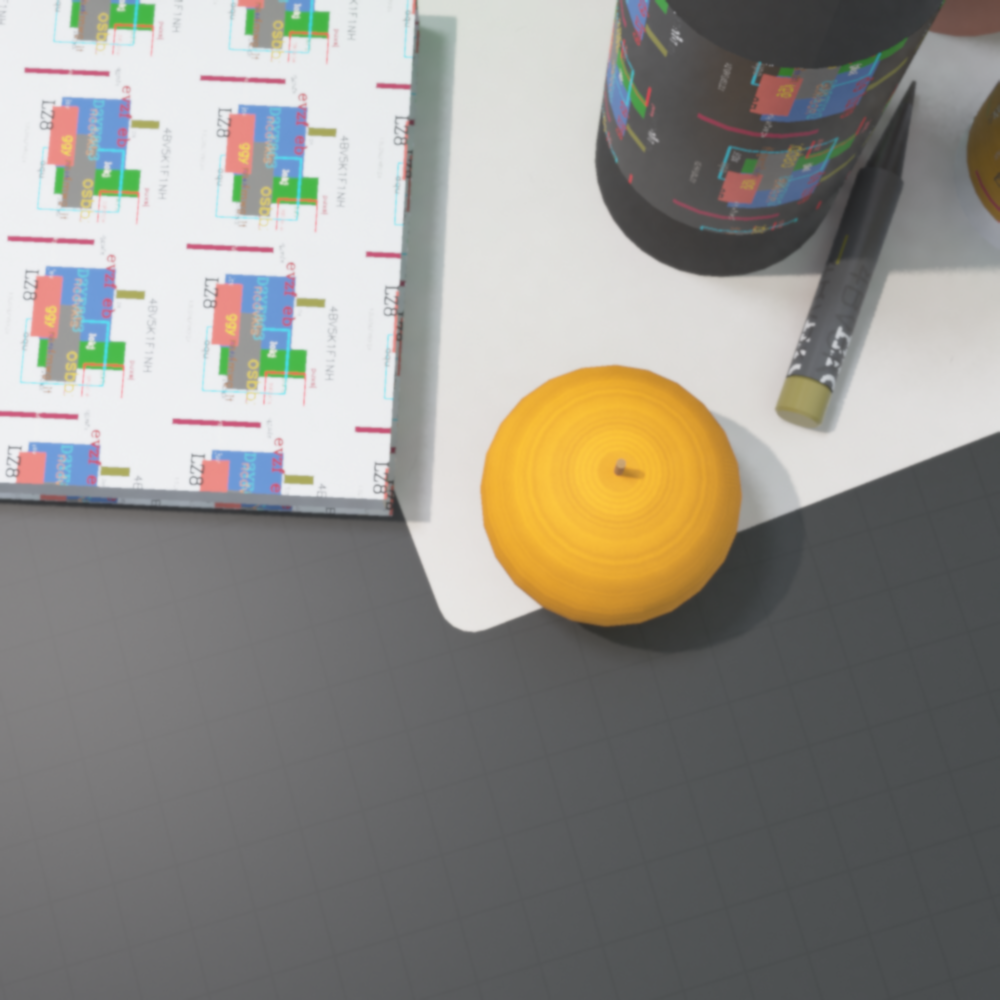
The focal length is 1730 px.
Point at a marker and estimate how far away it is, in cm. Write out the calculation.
Position in the image: (847, 275)
Endpoints: (795, 424), (913, 80)
Size in pixels = √((913 − 795)² + (424 − 80)²) = 364 px
Real size ≈ 11.6 cm
Distance from the camera = focal length × real size / size in pixels = 1730 × 11.6 / 364 = 55.1 cm
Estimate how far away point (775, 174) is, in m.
0.445
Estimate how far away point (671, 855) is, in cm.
49.9
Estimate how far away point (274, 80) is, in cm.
51.2
